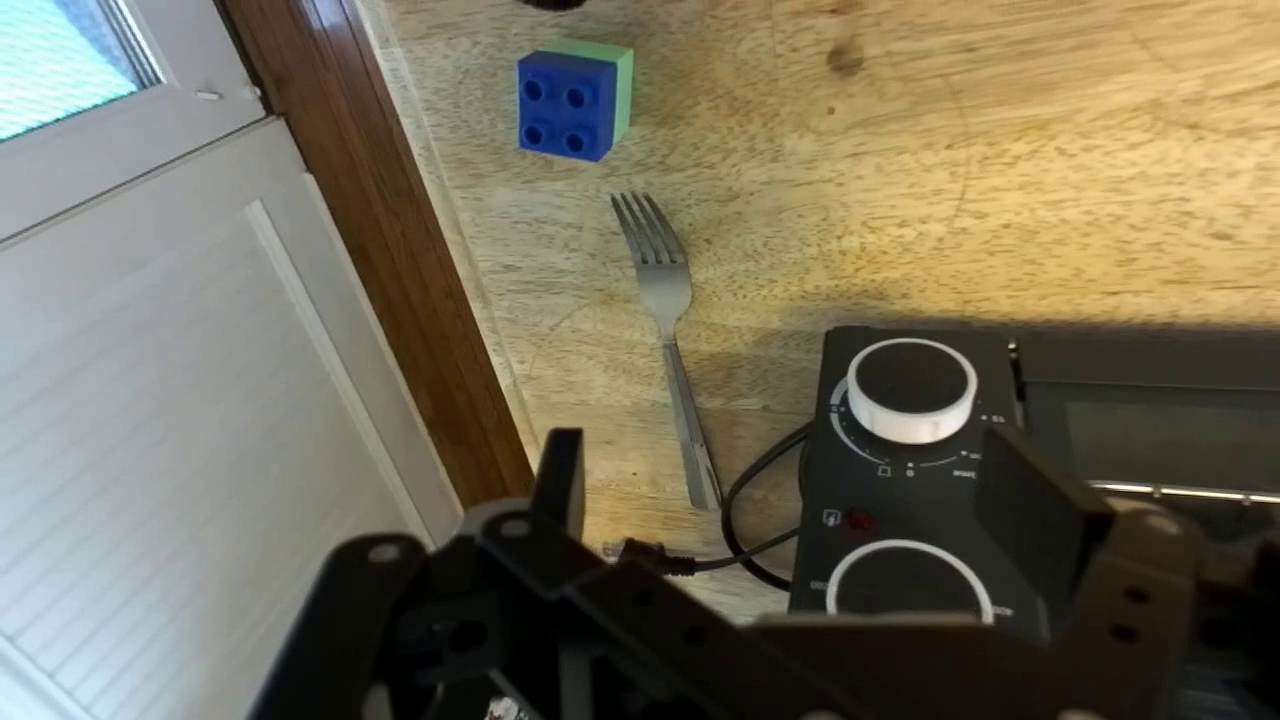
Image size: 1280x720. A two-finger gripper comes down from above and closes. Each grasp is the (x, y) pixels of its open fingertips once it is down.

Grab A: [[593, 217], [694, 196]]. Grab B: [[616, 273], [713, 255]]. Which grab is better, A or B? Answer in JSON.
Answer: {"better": "A", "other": "misses"}

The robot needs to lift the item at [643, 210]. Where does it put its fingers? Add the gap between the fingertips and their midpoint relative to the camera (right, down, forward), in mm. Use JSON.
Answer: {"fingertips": [[596, 215], [697, 215]], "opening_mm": 47, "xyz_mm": [1, -67, 326]}

